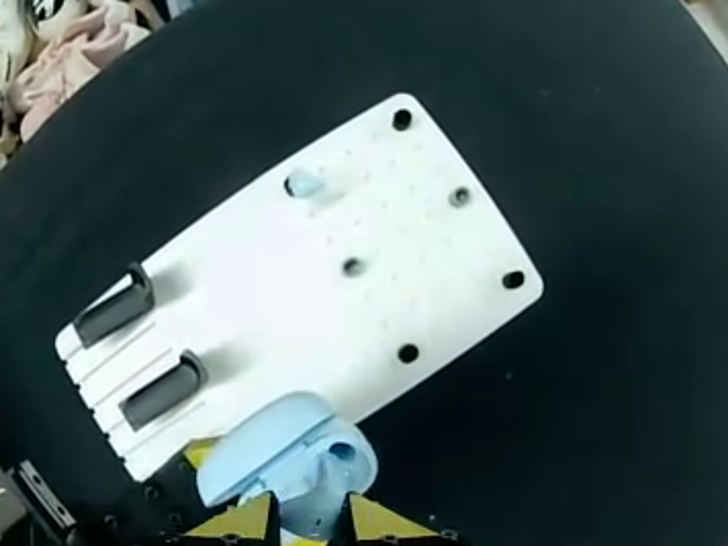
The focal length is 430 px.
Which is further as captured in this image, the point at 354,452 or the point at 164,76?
the point at 164,76

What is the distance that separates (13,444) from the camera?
24.2cm

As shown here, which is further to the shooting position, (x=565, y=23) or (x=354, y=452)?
(x=565, y=23)

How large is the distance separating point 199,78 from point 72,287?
0.176 m

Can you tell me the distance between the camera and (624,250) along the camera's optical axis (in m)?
0.276

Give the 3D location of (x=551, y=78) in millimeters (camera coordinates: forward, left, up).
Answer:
(286, -145, 152)

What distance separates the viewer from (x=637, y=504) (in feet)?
0.855

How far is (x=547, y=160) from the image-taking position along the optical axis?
27.9 cm

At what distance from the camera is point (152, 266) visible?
9.95 inches

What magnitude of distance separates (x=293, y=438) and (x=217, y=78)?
10.34 inches

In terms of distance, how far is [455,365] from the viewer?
0.861 feet

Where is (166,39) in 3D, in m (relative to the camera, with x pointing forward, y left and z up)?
(0.279, 0.146, 0.190)

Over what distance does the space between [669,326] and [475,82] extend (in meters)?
0.231

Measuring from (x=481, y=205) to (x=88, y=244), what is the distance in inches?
10.50

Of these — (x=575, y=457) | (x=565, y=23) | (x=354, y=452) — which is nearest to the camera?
(x=354, y=452)

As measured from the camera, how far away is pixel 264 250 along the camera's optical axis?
10.08 inches

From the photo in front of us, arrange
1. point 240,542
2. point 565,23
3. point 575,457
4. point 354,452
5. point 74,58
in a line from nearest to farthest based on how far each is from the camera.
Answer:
point 240,542, point 354,452, point 575,457, point 565,23, point 74,58

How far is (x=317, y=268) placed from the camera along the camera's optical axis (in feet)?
0.840

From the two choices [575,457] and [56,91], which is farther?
[56,91]

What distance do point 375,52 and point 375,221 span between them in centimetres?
13.0

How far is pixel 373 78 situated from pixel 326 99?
36 mm

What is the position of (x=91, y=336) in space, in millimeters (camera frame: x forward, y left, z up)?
(222, 164, -34)

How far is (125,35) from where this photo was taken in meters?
0.446
